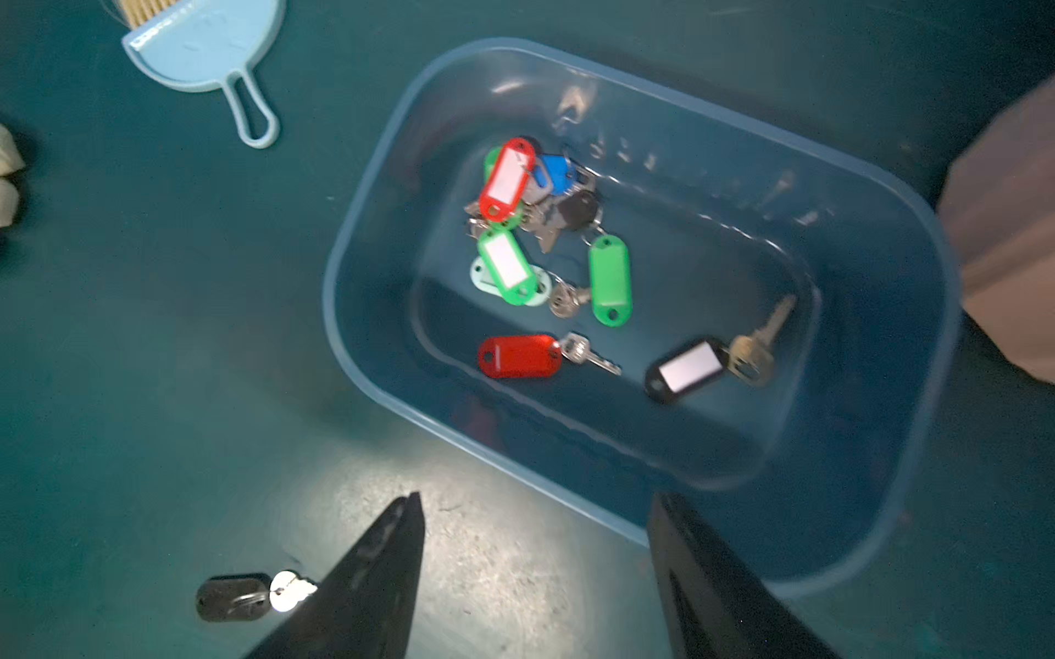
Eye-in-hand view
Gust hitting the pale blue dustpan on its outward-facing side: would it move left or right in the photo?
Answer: right
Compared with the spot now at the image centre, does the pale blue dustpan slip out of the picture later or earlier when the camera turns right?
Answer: earlier
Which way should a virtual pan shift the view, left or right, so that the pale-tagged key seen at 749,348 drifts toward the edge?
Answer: left
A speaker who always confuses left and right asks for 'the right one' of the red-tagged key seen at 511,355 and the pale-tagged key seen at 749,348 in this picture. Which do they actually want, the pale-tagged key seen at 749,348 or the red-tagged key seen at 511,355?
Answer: the red-tagged key
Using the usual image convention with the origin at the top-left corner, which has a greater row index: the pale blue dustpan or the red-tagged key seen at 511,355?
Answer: the red-tagged key
